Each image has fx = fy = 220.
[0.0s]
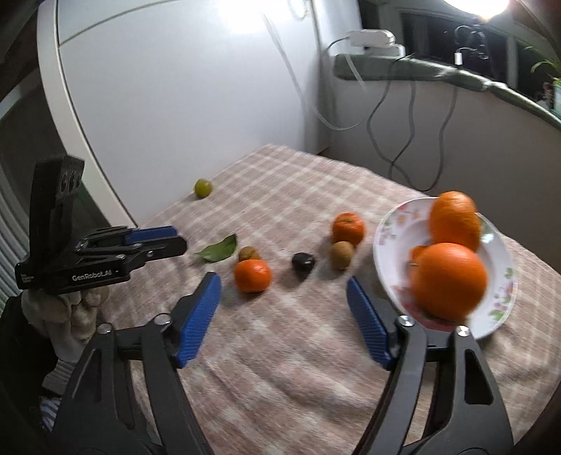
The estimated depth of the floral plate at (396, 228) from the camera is 21 centimeters.
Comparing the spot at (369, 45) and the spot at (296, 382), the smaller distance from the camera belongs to the spot at (296, 382).
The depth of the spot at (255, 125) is 47 centimeters.
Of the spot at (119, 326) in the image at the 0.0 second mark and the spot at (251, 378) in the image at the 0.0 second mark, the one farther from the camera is the spot at (119, 326) in the image at the 0.0 second mark.
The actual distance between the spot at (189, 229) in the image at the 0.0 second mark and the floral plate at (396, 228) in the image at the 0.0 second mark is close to 28 centimeters.
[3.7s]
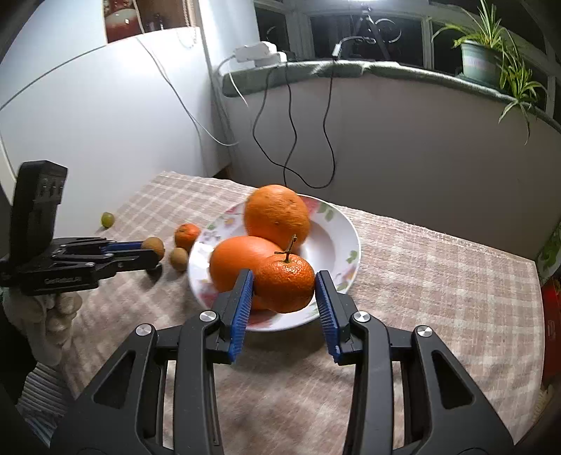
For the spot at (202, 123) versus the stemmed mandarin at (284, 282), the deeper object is the spot at (202, 123).
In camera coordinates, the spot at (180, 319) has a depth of 20 centimeters.
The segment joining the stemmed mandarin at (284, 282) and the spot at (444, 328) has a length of 18 centimeters.
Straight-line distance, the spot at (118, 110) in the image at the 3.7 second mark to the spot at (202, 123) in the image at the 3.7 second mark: 29 centimeters.
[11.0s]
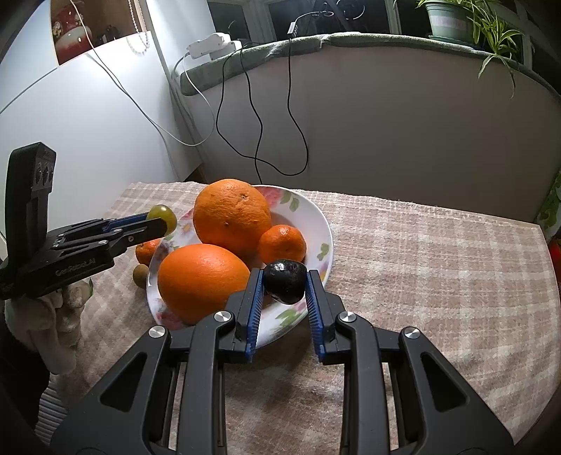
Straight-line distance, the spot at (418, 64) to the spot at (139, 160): 70 centimeters.
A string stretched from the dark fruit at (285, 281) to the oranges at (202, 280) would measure 6 centimeters.
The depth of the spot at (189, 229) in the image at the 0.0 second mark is 31 centimeters.
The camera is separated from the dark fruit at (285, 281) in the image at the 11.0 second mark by 11 centimeters.
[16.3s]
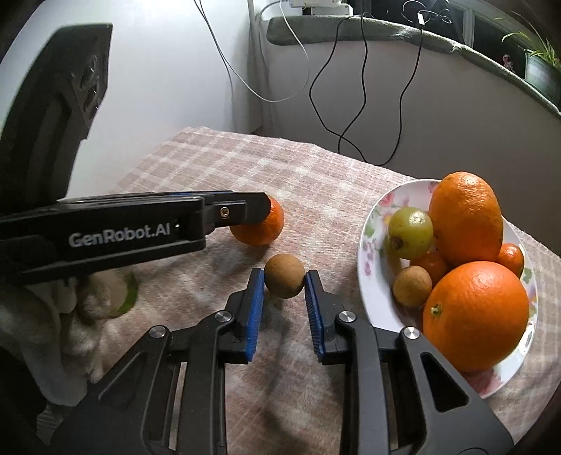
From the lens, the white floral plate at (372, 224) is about 13 centimeters away.
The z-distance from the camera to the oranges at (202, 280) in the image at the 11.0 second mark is 13 centimeters.
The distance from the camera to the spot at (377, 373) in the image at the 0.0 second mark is 13 centimeters.
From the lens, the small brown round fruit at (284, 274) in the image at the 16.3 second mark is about 12 centimeters away.
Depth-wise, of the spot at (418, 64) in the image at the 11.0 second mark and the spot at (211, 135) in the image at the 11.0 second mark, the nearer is the spot at (418, 64) in the image at the 11.0 second mark.
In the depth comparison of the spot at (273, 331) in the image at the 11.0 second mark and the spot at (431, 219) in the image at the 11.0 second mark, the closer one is the spot at (273, 331) in the image at the 11.0 second mark.
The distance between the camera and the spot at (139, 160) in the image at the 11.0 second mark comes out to 48 centimeters.
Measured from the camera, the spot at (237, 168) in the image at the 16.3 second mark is 24 centimeters away.
